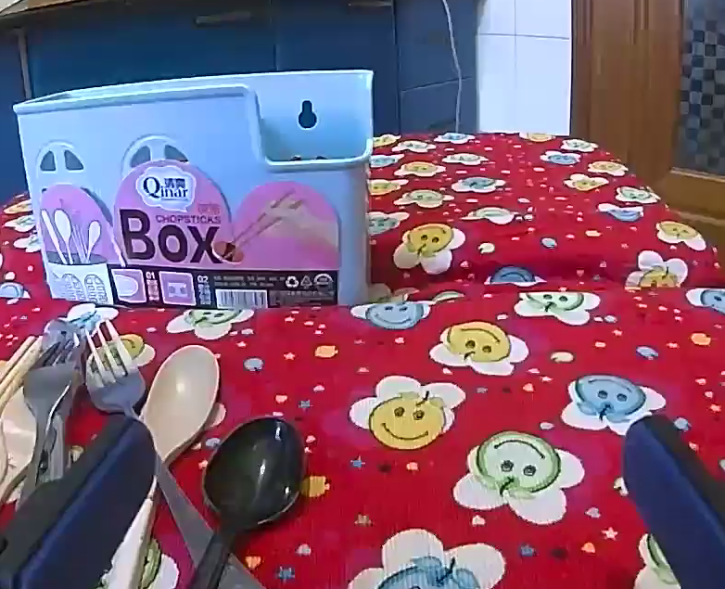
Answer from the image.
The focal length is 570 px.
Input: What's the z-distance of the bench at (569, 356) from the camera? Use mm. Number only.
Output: 218
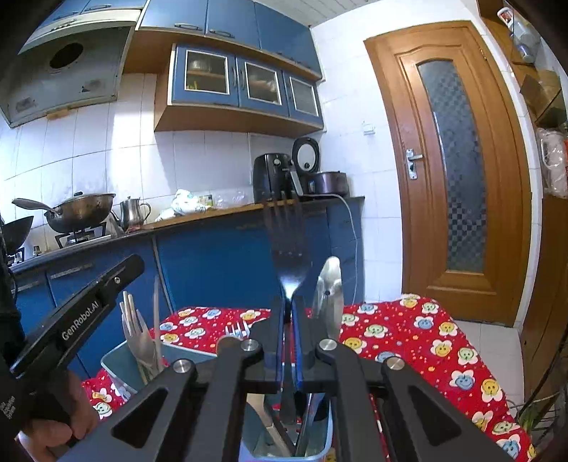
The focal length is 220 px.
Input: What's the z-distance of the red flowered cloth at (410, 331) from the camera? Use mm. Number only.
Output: 274
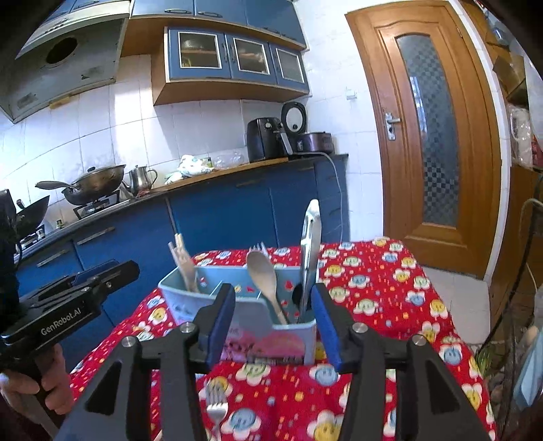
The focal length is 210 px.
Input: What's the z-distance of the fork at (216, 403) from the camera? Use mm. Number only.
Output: 170
